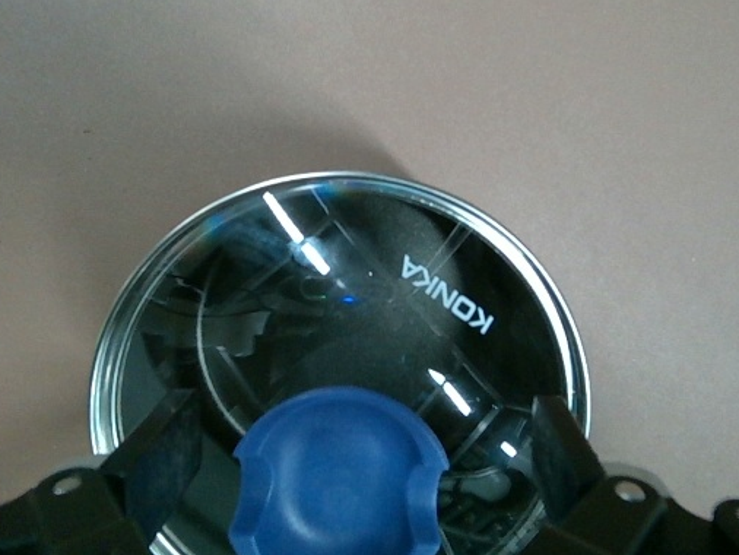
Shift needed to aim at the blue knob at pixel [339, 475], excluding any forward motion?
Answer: 0.006 metres to the left / 0.004 metres down.
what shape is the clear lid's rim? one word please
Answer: round
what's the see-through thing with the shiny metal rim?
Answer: it's a glass lid, like one for a pot or pan.
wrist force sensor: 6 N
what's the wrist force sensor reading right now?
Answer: the wrist force sensor reads 6 N.
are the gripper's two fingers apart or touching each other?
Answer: they're apart, with a gap between them.
